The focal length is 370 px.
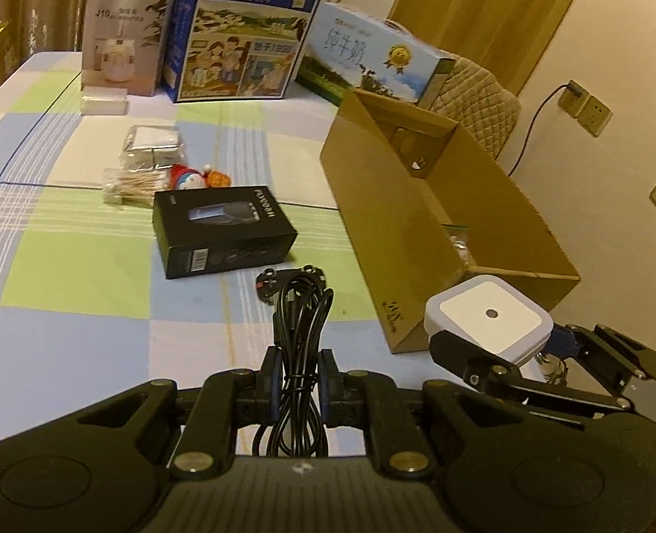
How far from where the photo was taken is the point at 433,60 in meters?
0.565

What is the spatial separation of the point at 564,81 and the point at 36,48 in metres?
1.943

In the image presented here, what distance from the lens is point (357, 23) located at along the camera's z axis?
0.595 m

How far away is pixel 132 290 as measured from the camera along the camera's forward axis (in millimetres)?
291

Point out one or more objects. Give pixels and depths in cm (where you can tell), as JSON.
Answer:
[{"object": "black product box", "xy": [223, 231], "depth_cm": 32.0}, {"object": "coiled black cable", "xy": [300, 320]}, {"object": "checked tablecloth", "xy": [66, 261], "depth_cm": 27.9}]

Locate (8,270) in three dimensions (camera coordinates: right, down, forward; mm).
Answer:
(-292, 3, 244)

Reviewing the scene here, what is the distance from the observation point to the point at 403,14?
678 millimetres

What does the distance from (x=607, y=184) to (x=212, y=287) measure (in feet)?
2.951

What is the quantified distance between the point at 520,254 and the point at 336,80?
496 millimetres

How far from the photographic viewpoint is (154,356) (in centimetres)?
26.2

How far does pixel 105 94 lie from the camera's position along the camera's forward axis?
0.426 metres

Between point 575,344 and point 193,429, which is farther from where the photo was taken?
point 575,344

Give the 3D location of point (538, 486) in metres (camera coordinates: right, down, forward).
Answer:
(0.037, 0.038, 0.048)

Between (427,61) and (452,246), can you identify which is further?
(427,61)

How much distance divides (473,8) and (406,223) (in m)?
0.739

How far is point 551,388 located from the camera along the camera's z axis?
0.410ft

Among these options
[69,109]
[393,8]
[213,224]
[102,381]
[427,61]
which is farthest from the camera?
[393,8]

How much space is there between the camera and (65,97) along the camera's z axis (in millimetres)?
429
